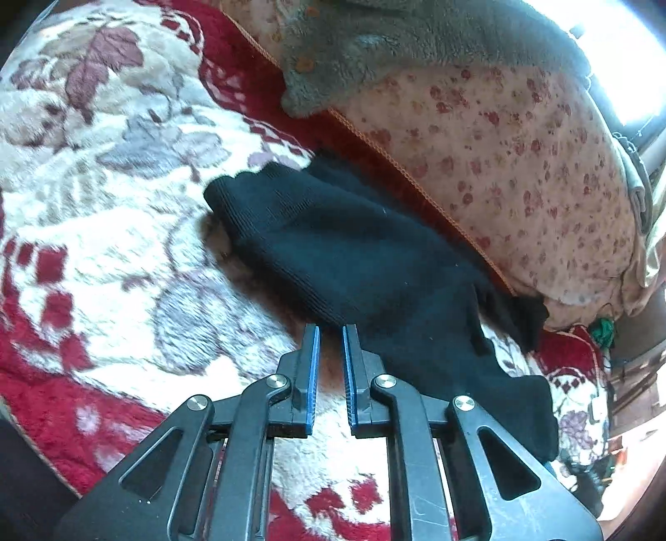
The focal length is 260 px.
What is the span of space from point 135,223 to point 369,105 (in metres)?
0.36

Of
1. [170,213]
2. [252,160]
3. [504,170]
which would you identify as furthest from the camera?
[504,170]

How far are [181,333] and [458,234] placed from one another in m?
0.43

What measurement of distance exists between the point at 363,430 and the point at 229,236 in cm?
13.5

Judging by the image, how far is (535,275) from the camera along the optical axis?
0.43 metres

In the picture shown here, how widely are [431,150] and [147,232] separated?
0.40 metres

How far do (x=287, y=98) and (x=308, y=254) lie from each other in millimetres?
290

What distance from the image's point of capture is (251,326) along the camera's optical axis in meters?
0.14

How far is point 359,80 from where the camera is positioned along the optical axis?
0.983 ft

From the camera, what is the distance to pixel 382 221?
7.54 inches

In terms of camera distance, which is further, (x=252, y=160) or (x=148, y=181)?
(x=252, y=160)

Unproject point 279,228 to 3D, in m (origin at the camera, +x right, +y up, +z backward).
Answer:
(-0.032, 0.028, -0.159)

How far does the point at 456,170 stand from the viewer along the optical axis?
367 millimetres

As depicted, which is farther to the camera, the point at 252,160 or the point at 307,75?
the point at 307,75

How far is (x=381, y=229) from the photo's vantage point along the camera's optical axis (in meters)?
0.19

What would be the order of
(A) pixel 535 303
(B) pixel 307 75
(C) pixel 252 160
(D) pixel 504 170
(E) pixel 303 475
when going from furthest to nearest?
(A) pixel 535 303 > (D) pixel 504 170 > (B) pixel 307 75 > (C) pixel 252 160 > (E) pixel 303 475

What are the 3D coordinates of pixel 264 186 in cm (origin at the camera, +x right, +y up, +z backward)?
(-4.6, 6.2, -17.1)

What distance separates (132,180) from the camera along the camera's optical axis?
0.14 meters

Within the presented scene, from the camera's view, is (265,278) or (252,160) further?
(252,160)

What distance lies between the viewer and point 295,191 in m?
0.18

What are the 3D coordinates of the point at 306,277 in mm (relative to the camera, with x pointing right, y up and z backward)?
(-13, -3, -144)

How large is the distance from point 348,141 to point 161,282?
1.076 feet

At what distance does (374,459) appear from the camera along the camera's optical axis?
135mm
